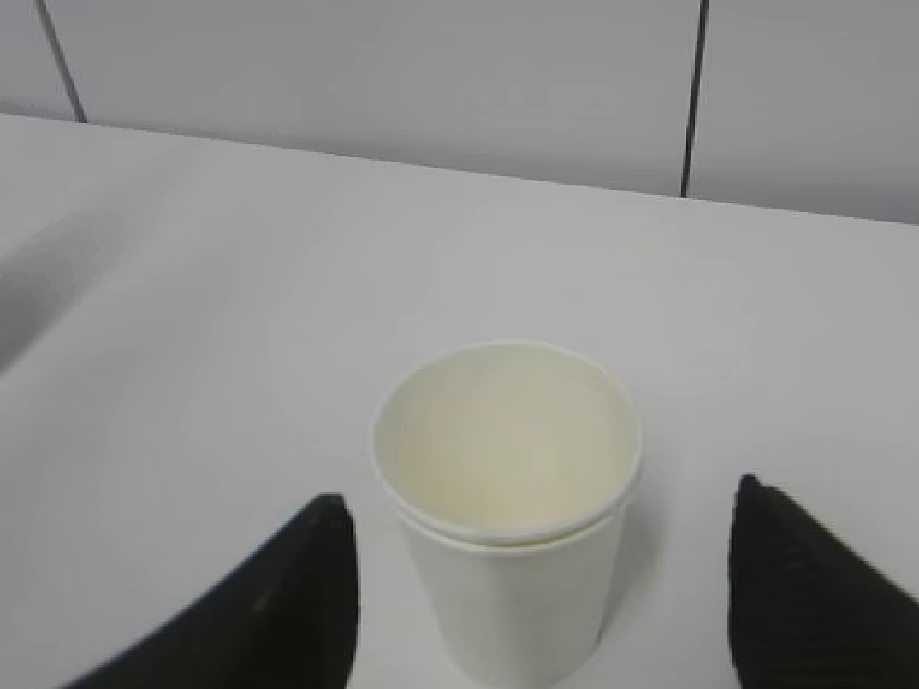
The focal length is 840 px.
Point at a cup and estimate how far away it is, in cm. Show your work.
Position in the image: (507, 447)
Edge pixels: (469, 348), (590, 651)
Apparent size = √((590 − 469)² + (651 − 348)²) = 326 px
Real size ≈ 10.2 cm
Distance from the camera = focal length × real size ÷ apparent size = 840 × 10.2 ÷ 326 = 26.3 cm
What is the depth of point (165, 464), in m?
0.334
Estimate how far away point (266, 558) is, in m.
0.099
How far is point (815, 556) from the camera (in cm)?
9.6
